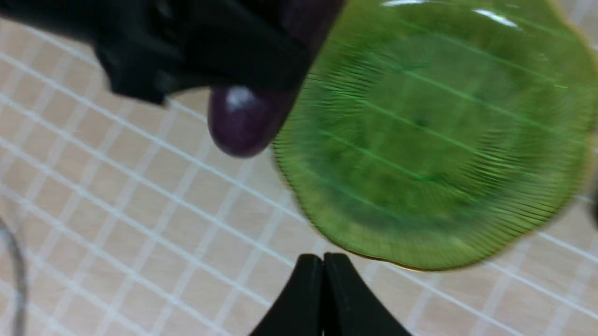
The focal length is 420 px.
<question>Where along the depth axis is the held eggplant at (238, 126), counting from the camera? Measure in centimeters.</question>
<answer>Its depth is about 22.0 centimeters.</answer>
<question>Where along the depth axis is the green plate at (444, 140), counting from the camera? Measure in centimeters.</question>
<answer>Its depth is about 36.0 centimeters.</answer>
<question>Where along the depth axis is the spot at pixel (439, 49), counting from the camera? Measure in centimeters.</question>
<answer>Its depth is about 36.9 centimeters.</answer>
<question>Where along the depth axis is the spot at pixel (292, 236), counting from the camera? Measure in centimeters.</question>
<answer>Its depth is about 37.7 centimeters.</answer>
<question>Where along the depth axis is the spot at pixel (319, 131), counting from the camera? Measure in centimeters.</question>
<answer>Its depth is about 38.1 centimeters.</answer>
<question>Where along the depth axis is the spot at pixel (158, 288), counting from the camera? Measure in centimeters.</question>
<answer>Its depth is about 39.8 centimeters.</answer>
